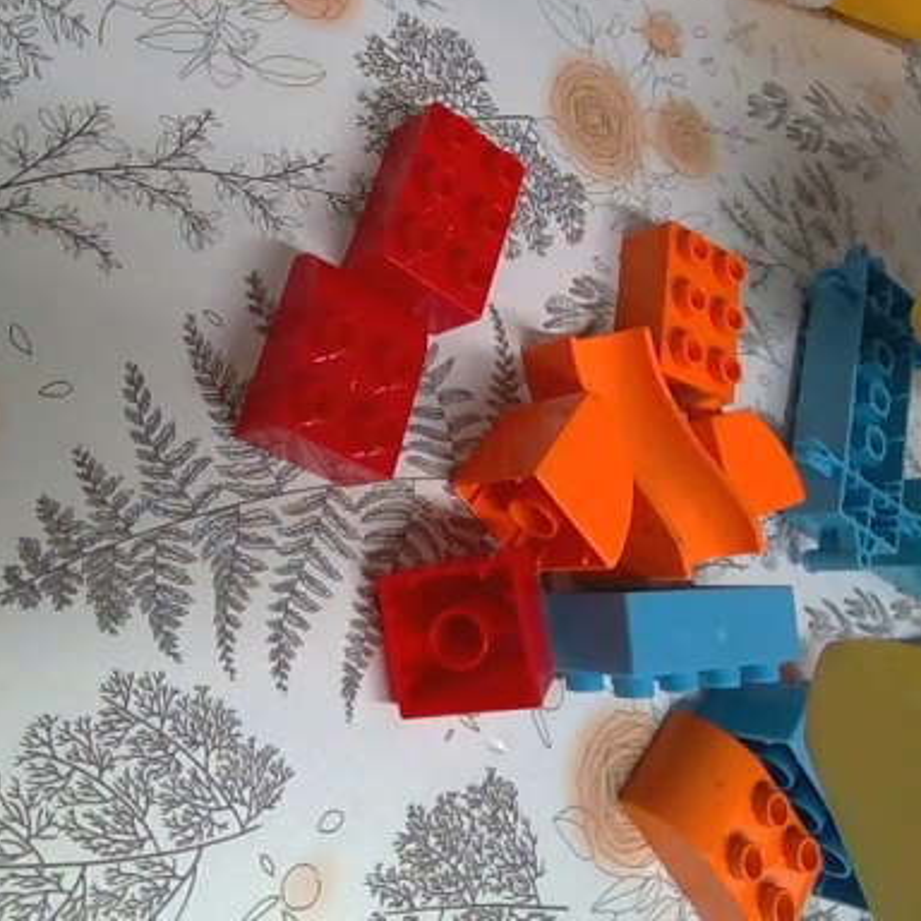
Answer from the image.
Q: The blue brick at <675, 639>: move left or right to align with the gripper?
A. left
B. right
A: A.
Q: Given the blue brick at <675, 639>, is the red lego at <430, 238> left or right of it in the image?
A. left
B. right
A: A.
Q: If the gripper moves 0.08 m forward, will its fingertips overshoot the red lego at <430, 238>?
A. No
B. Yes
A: A.
